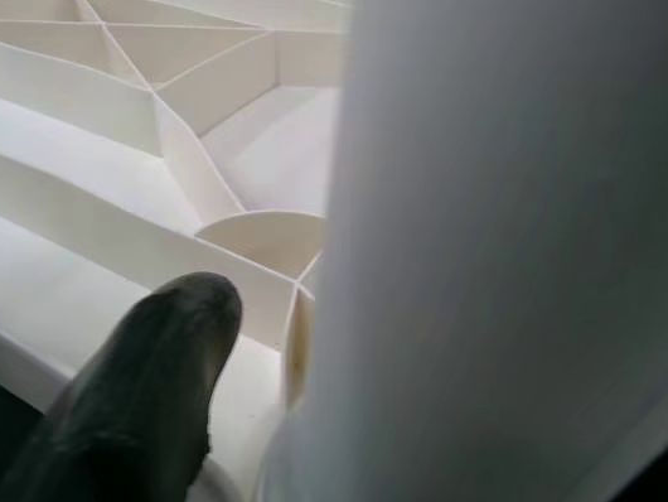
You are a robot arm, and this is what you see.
[request] At what distance from the camera does the leg at (517,255) appear in metres? Tell me briefly.
[reply] Depth: 0.065 m.
[request] At what distance from the camera does the point at (56,122) appear in metres? Tell me briefly.
[reply] Depth: 0.208 m.
[request] At what distance from the camera does the point at (219,117) appear in metres? Tell me briefly.
[reply] Depth: 0.220 m.
[request] At what distance from the camera does the point at (216,128) appear in metres? Tell me briefly.
[reply] Depth: 0.216 m.
[request] At what distance from the camera does the point at (177,321) appear in metres? Tell me briefly.
[reply] Depth: 0.070 m.
[request] At what distance from the camera does the point at (541,38) appear in metres? Tell me briefly.
[reply] Depth: 0.048 m.
[request] What's the distance from my viewpoint to the point at (126,341) in metres? Tell me briefly.
[reply] I'd estimate 0.064 m.
[request] The point at (232,97) is less than 0.13 m from camera, true? Return a boolean.
[reply] false
